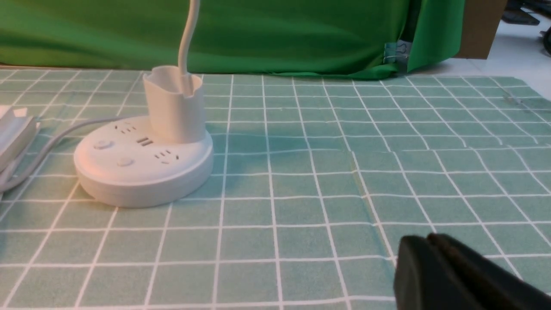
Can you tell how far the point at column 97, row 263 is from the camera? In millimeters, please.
Around 304 mm.
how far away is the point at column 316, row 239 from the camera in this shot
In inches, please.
Depth: 13 in.
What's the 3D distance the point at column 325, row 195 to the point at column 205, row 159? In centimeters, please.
I get 12 cm.
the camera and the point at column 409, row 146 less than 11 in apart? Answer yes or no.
no
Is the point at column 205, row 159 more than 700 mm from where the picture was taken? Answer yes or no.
no
